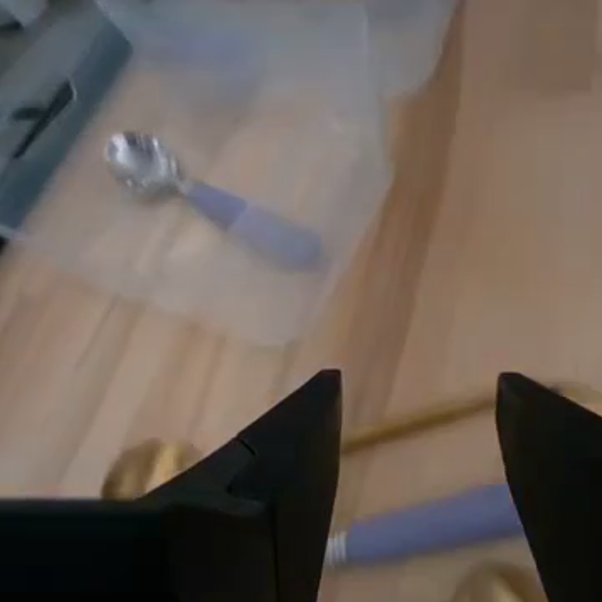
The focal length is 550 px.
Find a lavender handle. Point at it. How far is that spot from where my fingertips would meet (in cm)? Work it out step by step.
Where the fingertips would meet: at (429, 402), depth ≈ 11.0 cm
Lavender handle: at (469, 518), depth ≈ 18.6 cm
Forward = object depth - fingertip depth = 18.6 - 11.0 = 7.6 cm
Right of the fingertips ≈ 2.1 cm
Down from the fingertips ≈ 5.3 cm
Total distance = √(forward² + right² + down²) = √(7.6² + 2.1² + 5.3²) = 9.5 cm
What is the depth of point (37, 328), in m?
0.297
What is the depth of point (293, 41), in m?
0.291
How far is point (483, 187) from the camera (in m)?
0.265
